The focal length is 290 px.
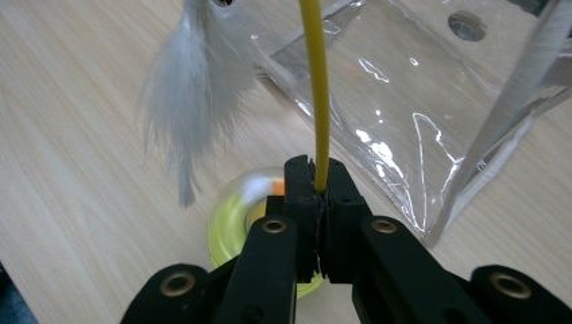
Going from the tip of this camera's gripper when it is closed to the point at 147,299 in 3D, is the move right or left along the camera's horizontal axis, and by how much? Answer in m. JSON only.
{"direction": "left", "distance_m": 0.034}

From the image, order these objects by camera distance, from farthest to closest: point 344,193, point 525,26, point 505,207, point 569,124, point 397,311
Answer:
point 525,26
point 569,124
point 505,207
point 344,193
point 397,311

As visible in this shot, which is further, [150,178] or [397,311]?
[150,178]

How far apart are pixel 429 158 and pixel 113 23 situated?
0.36 meters

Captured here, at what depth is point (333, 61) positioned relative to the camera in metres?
0.32

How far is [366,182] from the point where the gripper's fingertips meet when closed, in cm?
17.4

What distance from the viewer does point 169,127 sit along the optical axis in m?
0.27

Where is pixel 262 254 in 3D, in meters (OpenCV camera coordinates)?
(-0.005, 0.020, 0.063)

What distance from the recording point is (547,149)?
1.007ft

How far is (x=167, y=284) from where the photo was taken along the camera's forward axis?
57mm

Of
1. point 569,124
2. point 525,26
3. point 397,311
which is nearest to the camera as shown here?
point 397,311

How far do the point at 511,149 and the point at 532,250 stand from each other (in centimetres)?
9.9

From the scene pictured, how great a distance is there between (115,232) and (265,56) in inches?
8.63

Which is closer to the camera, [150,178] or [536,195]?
[150,178]

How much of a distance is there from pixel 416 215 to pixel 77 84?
343 millimetres

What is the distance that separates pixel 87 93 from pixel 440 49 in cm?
38.4

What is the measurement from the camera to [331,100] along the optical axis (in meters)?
0.30

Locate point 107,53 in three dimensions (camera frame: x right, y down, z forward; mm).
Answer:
(-181, -110, 296)

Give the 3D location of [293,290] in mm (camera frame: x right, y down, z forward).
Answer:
(1, 24, 54)

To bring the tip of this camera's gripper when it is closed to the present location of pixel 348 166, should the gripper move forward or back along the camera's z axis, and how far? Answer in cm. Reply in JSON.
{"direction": "forward", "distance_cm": 16.5}

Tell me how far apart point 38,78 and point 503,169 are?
465mm

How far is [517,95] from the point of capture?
12.6cm

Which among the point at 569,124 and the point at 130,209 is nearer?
the point at 130,209

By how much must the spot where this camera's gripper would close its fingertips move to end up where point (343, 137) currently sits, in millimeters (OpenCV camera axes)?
(48, -31, 176)

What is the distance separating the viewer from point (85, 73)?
0.29 metres

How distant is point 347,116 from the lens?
0.30 metres

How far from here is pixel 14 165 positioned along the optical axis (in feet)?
0.81
